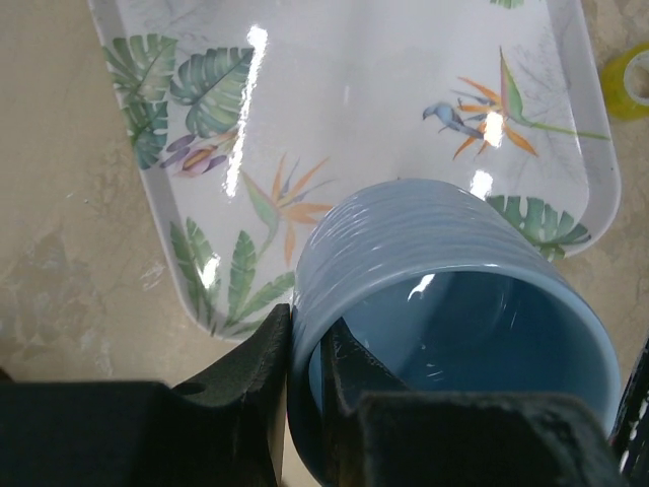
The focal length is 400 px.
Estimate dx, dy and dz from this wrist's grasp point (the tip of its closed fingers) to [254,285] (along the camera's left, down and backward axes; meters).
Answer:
(0.046, 0.003, -0.134)

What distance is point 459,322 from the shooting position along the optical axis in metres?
0.181

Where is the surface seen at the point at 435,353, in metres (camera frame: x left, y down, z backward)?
(-0.050, 0.050, -0.185)

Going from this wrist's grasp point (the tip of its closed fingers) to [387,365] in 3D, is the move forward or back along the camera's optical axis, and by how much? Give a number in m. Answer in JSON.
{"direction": "forward", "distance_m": 0.039}

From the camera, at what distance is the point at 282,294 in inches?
11.11

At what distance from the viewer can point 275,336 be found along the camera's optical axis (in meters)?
0.108

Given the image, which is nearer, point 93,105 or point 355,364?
point 355,364

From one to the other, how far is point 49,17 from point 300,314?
30.8 centimetres

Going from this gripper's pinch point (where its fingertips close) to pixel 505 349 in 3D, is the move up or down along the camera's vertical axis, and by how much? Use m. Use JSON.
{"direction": "down", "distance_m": 0.019}

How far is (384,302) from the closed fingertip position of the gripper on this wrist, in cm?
4.8

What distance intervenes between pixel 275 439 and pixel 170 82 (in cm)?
25.9

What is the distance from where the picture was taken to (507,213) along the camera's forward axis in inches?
10.85

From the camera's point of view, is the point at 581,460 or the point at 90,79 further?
the point at 90,79

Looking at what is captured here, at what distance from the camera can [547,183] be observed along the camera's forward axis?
27.3cm

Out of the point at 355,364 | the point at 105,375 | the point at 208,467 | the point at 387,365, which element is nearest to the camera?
the point at 208,467

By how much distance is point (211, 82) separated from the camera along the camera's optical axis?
0.271 metres

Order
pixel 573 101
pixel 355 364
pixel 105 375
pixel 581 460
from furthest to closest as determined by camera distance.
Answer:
pixel 105 375 > pixel 573 101 > pixel 355 364 > pixel 581 460

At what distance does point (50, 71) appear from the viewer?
0.280 meters

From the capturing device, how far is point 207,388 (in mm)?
73

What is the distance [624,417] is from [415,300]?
0.230 meters

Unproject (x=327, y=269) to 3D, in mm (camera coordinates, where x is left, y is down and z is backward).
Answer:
(1, 7, -125)

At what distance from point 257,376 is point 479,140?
0.245 metres

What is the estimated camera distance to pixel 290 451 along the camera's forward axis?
294 millimetres

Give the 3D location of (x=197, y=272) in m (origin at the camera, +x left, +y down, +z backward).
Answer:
(0.095, 0.018, -0.282)

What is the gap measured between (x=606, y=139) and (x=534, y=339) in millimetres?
184

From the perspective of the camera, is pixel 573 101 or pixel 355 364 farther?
pixel 573 101

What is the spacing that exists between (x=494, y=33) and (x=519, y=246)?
0.714 feet
